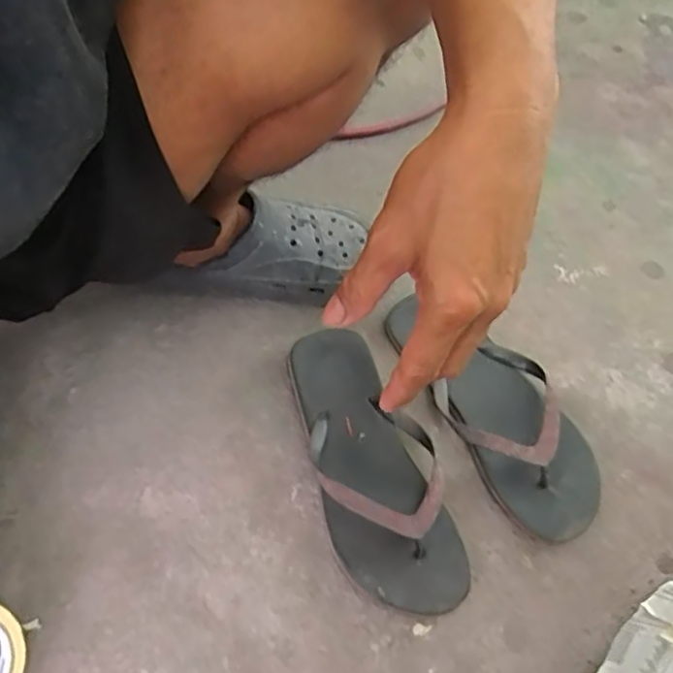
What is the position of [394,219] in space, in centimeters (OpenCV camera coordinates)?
(2.8, -5.6, 30.2)

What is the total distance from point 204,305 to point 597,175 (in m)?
0.510

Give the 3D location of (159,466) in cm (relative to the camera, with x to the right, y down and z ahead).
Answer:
(-15.8, 11.6, 56.4)

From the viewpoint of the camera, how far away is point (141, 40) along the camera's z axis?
36.4 cm

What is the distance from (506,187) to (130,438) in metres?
0.421

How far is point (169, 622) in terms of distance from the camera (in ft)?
1.652

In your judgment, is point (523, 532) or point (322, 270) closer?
point (523, 532)

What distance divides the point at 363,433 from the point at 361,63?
32.2cm

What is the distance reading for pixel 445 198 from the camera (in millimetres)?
284

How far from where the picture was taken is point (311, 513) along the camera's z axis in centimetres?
55.5

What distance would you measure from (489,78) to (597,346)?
45.0 centimetres

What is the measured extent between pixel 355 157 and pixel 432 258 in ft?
1.676

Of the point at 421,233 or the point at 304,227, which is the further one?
the point at 304,227

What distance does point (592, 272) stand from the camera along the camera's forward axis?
0.703 metres

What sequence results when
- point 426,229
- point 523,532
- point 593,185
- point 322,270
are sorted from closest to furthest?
point 426,229
point 523,532
point 322,270
point 593,185

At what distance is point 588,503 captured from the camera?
538 mm

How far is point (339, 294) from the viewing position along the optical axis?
335 millimetres

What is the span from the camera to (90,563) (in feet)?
1.708

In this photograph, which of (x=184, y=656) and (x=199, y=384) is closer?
(x=184, y=656)

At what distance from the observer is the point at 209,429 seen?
0.585 metres

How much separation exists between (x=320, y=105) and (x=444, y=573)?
376 mm

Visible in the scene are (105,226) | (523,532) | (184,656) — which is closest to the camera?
(105,226)

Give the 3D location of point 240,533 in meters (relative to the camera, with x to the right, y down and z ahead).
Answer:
(-0.082, 0.169, 0.542)
